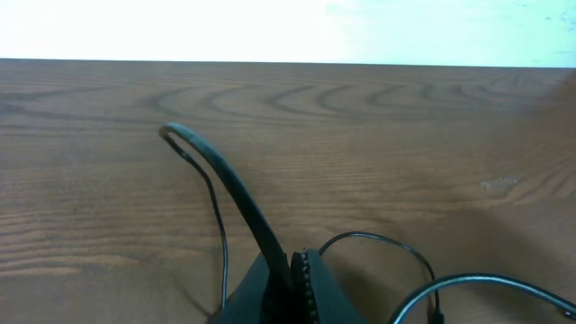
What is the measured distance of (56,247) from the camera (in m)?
0.336

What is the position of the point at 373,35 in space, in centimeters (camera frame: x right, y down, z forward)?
(16.4, -24.8, 57.0)

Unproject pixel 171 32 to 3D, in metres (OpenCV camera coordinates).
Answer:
(-0.198, -0.216, 0.484)

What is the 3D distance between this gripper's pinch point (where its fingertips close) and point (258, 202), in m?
0.325

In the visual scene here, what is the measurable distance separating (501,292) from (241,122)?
0.464m

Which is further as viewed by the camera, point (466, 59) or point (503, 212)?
point (466, 59)

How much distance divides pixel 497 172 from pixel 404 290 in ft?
1.030

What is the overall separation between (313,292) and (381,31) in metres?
0.600

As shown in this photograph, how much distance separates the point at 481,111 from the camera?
62.3cm

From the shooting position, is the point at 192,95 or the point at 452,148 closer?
the point at 192,95

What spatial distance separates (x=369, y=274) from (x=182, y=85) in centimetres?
42.0

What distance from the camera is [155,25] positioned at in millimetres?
467

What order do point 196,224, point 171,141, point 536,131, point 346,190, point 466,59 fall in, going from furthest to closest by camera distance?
point 466,59 > point 536,131 > point 346,190 > point 171,141 > point 196,224

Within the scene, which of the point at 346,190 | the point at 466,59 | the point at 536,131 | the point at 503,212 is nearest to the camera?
the point at 346,190

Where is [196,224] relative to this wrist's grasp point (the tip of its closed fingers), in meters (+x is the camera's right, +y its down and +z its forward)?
(-0.122, 0.048, 0.287)

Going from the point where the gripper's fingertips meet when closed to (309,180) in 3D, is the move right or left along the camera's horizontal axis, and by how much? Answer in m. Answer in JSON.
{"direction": "right", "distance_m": 0.030}

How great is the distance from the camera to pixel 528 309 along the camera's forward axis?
409 millimetres

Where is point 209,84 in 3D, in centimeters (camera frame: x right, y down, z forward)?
(-14.3, -13.8, 51.5)

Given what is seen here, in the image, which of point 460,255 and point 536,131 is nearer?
point 460,255

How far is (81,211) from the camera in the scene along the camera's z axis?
0.362 m

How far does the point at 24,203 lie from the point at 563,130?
0.987m

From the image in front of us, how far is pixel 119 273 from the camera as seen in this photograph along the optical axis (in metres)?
0.335

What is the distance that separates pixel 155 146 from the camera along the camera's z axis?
43.0 centimetres

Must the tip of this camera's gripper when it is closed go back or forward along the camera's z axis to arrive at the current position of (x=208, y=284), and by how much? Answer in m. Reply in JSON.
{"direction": "forward", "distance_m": 0.253}

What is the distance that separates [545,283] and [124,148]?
65.6cm

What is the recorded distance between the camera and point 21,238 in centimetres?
33.4

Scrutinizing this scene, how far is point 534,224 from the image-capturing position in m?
0.490
